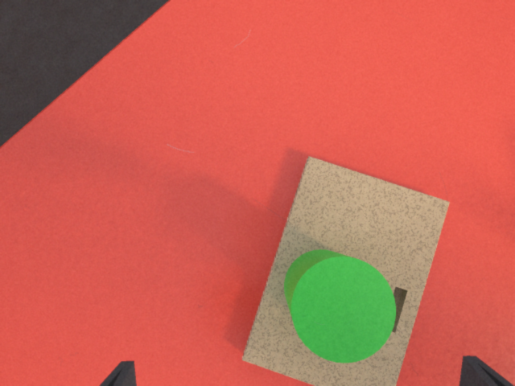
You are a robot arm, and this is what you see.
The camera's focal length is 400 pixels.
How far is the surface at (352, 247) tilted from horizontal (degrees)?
0

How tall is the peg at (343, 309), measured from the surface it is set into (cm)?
5.5

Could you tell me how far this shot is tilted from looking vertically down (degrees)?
6

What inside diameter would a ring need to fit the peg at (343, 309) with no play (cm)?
3.6

